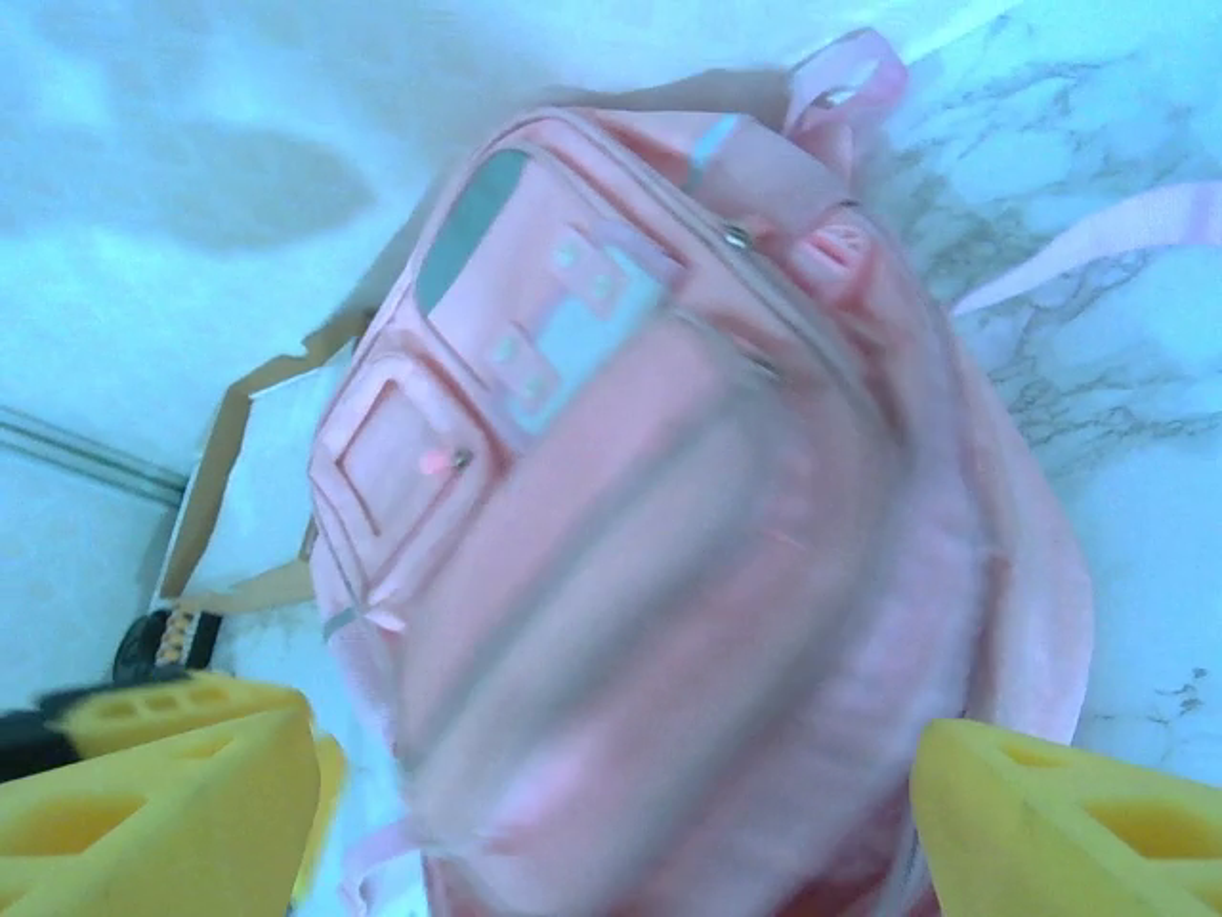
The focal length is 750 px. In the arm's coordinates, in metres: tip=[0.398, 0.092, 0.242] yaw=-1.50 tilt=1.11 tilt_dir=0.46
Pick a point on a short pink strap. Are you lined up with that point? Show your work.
Short pink strap: at (1177, 214)
Going straight down, the gripper lands at: (1025, 860)
Gap right in the picture: about 0.116 m
Gap up in the picture: about 0.226 m
Picture right, in the arm's axes = (cos(yaw), sin(yaw)) = (cos(-1.50), sin(-1.50)) = (0.071, -0.997)
Picture up, in the arm's axes = (-sin(yaw), cos(yaw)) = (0.997, 0.071)
Move = gap right * picture right + gap up * picture up = 0.116 * (0.071, -0.997) + 0.226 * (0.997, 0.071) = (0.234, -0.100) m
Goal = tip + move = (0.398, 0.092) + (0.234, -0.100) = (0.632, -0.008) m
Distance to move = sqrt(0.234^2 + (-0.100)^2) = 0.254 m
Lined up (within 0.02 m)? 0.254 >= 0.02, so no
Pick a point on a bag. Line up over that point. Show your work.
Bag: at (625, 696)
Going straight down, the gripper lands at: (1025, 860)
Gap right in the picture: about -0.088 m
Gap up in the picture: about 0.045 m
Picture right, in the arm's axes = (cos(yaw), sin(yaw)) = (cos(-1.50), sin(-1.50)) = (0.071, -0.997)
Picture up, in the arm's axes = (-sin(yaw), cos(yaw)) = (0.997, 0.071)
Move = gap right * picture right + gap up * picture up = -0.088 * (0.071, -0.997) + 0.045 * (0.997, 0.071) = (0.039, 0.091) m
Goal = tip + move = (0.398, 0.092) + (0.039, 0.091) = (0.437, 0.183) m
Distance to move = sqrt(0.039^2 + 0.091^2) = 0.099 m
Lined up to begin with (within 0.02 m)? 0.099 >= 0.02, so no
